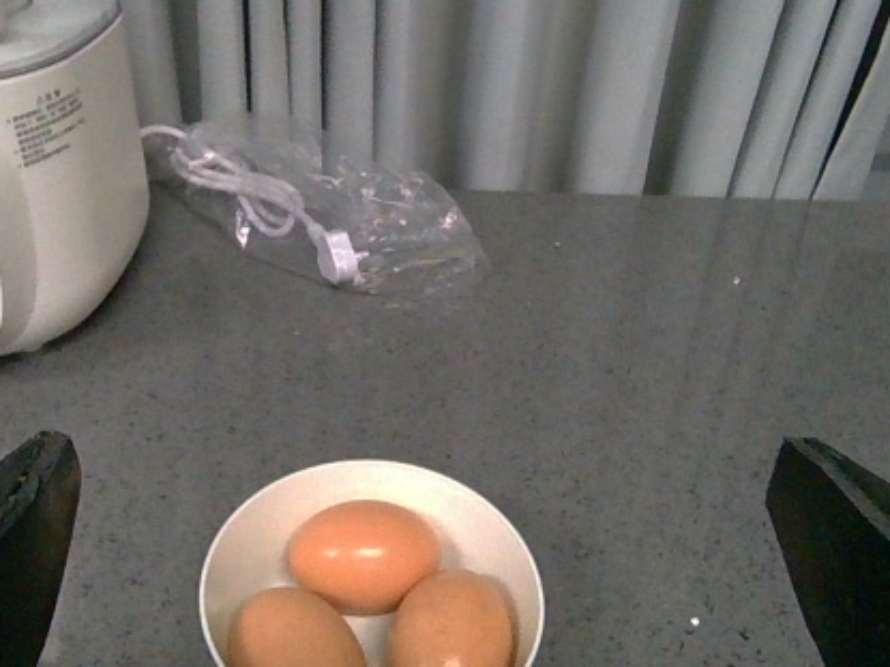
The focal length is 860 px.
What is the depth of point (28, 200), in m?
0.41
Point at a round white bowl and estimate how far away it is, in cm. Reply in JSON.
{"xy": [245, 562], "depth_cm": 31.8}
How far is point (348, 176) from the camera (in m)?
0.59
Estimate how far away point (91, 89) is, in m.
0.44
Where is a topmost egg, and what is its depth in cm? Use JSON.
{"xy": [361, 552], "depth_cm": 31.4}
